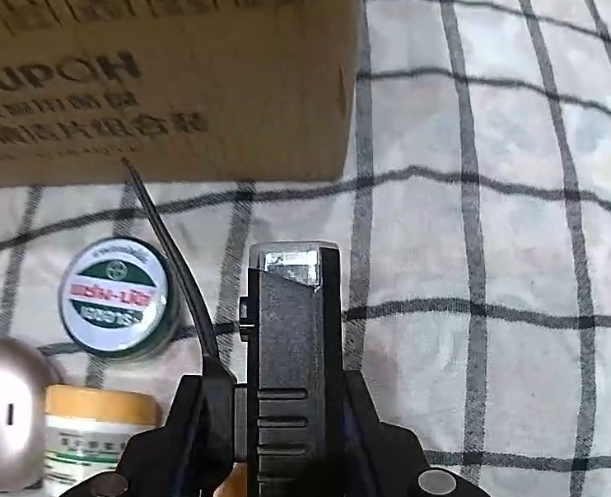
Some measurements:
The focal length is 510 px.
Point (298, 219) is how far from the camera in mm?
208 millimeters.
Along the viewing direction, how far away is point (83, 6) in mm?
108 millimeters.
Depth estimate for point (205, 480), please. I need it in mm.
95 millimeters.
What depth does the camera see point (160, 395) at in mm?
185 millimeters.
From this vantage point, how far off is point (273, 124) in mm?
166 millimeters.
